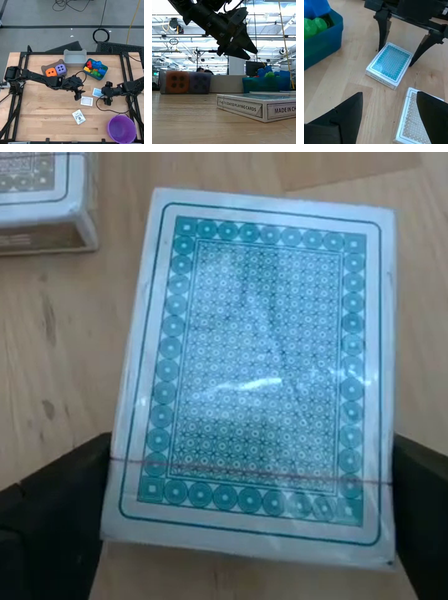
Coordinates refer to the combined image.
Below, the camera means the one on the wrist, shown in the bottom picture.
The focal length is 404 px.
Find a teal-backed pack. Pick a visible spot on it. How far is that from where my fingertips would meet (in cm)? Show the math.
Where the fingertips would meet: pixel (239, 447), depth ≈ 10.9 cm
Teal-backed pack: pixel (255, 364), depth ≈ 9.3 cm
Ahead = object depth - fingertip depth = 9.3 - 10.9 = -1.6 cm
Right of the fingertips ≈ 0.2 cm
Down from the fingertips ≈ -2.2 cm
Straight-line distance = sqrt(ahead^2 + right^2 + down^2) = sqrt((-1.6)^2 + 0.2^2 + (-2.2)^2) = 2.7 cm
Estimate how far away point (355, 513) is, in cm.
8.6
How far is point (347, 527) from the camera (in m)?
0.09
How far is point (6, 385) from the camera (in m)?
0.11
